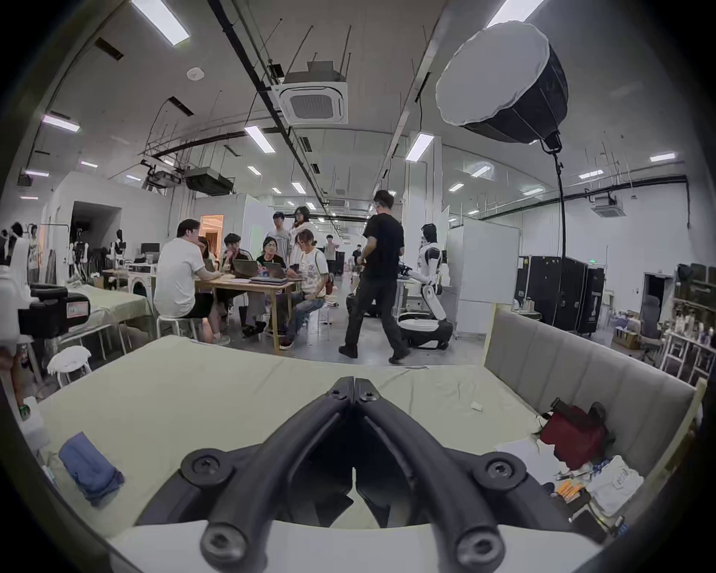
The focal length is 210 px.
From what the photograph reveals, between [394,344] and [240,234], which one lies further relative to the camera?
[240,234]

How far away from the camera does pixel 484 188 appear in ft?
21.492

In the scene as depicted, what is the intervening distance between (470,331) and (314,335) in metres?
2.282

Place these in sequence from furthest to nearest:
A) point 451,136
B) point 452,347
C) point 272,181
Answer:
1. point 272,181
2. point 451,136
3. point 452,347

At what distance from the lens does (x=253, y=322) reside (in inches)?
91.01

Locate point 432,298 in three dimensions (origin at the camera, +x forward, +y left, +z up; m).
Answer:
(2.511, -0.916, -0.150)

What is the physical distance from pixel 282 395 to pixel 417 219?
19.030 ft

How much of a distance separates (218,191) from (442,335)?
7.460 metres

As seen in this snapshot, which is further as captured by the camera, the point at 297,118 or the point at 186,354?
the point at 297,118

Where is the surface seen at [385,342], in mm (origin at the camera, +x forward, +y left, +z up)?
(2643, -351, -715)

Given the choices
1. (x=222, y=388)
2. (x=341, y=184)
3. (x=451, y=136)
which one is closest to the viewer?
(x=222, y=388)

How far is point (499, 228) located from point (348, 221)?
6.035 metres

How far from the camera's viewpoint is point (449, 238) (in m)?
3.514

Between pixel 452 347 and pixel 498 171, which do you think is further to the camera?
pixel 498 171

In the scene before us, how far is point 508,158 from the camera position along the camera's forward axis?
192.52 inches

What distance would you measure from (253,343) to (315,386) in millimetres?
1692

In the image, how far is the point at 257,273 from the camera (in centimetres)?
202.2

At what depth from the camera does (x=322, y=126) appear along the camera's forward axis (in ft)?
16.715

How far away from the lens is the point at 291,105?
221.7 centimetres

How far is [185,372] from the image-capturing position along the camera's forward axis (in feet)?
2.305

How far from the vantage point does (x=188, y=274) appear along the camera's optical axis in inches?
55.79

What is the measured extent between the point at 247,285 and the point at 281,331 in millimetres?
746

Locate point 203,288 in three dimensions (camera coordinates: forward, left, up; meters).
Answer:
(1.708, 1.505, -0.017)
